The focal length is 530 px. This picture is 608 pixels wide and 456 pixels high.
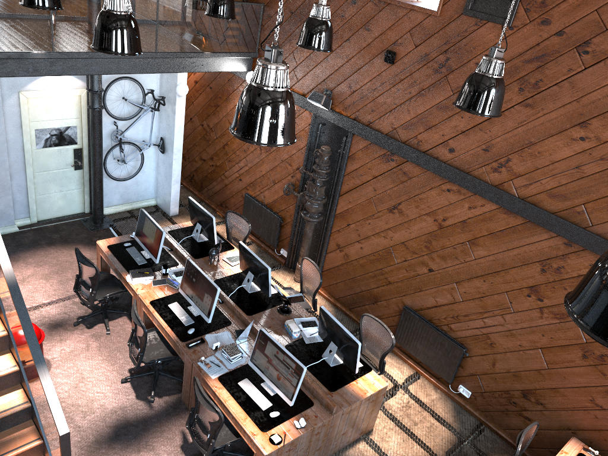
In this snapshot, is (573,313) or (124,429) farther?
(124,429)

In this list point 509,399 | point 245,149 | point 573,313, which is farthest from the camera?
point 245,149

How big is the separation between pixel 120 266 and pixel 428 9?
5.02 m

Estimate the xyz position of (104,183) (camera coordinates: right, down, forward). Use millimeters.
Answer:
(-3511, -780, 9280)

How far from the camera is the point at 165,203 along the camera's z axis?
989cm

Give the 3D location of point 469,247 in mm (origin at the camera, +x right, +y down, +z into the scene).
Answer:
(1998, 233, 6362)

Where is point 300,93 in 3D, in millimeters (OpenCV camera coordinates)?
(-49, -2028, 7940)

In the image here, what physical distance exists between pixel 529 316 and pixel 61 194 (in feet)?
24.7

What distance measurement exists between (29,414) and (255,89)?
3747 mm

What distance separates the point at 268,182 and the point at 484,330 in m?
4.32

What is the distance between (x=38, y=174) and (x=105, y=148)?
3.70ft

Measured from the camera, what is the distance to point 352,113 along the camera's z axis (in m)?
7.26

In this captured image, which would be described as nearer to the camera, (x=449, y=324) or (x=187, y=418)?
(x=187, y=418)

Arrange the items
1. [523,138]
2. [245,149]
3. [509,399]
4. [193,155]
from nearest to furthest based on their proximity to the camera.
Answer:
[523,138]
[509,399]
[245,149]
[193,155]

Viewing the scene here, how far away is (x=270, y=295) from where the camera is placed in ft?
22.5

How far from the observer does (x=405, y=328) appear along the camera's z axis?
7.28m

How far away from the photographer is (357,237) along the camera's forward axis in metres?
7.70

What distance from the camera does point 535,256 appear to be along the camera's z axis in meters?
5.77

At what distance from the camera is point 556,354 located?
19.1ft

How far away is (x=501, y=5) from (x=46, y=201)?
24.6ft

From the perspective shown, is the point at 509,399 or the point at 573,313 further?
the point at 509,399

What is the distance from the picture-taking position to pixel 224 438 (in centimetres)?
529

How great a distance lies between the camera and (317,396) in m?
5.60
